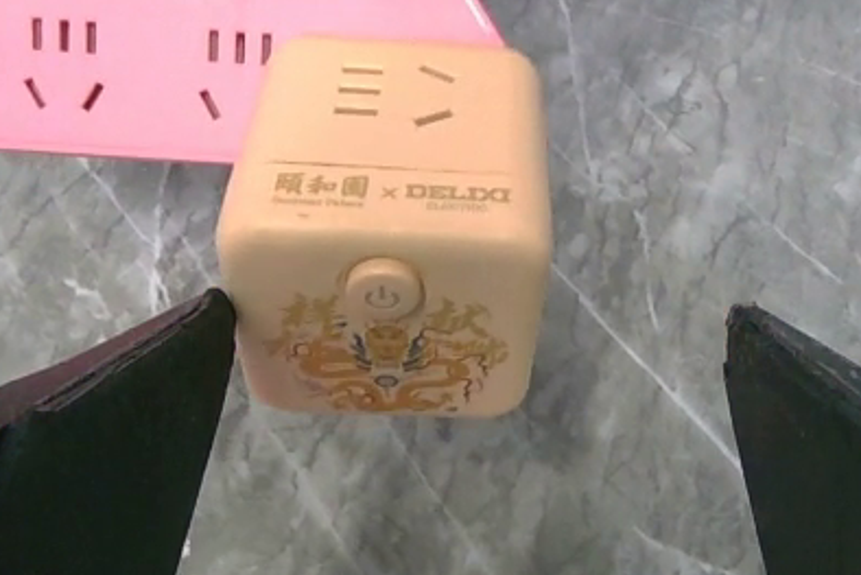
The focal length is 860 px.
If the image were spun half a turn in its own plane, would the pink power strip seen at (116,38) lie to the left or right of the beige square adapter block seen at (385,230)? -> right
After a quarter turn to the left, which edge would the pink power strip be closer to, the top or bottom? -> bottom
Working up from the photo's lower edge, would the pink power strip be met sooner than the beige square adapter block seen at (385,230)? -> no
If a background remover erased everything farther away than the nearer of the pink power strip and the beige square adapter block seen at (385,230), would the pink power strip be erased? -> yes
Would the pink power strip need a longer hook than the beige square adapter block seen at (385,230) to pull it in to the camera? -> yes
